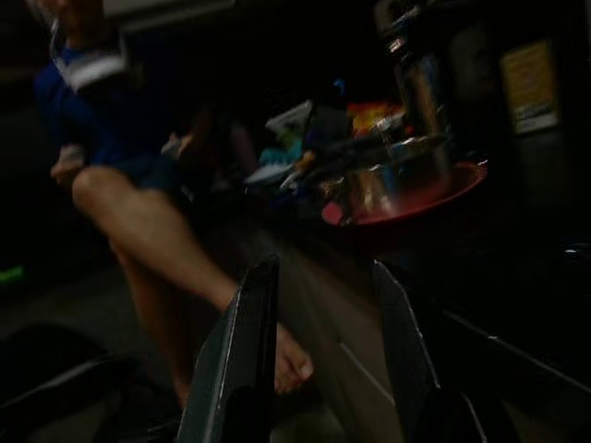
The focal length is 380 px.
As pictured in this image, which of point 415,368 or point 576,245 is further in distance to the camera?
point 576,245

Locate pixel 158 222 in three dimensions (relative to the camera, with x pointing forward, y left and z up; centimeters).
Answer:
(76.6, 28.1, -1.4)

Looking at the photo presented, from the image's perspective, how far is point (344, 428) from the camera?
42.81 inches

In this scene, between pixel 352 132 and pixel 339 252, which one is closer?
pixel 339 252

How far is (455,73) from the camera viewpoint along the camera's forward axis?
649 mm

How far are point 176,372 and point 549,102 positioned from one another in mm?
975

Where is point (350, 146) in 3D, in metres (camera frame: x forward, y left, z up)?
(0.923, -0.132, 0.171)

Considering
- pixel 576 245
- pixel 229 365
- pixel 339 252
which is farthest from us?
pixel 339 252

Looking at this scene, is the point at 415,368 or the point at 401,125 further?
the point at 401,125

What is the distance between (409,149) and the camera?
53.6 centimetres

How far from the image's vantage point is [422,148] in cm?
52.1

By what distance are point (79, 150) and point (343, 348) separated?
3.068 ft

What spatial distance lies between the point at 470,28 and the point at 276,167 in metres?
0.785

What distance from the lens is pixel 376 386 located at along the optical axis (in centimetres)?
58.5

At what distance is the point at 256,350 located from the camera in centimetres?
7.1

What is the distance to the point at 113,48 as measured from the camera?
1.041 meters

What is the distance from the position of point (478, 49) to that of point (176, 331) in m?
0.857

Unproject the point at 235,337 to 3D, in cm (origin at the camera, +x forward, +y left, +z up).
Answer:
(7.3, 1.2, -2.4)

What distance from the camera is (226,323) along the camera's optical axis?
0.259 feet

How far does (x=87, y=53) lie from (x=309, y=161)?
697 mm

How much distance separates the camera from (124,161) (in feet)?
3.600

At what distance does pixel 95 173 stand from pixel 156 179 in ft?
0.682

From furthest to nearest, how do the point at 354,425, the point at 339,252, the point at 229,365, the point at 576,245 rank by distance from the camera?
the point at 354,425 → the point at 339,252 → the point at 576,245 → the point at 229,365
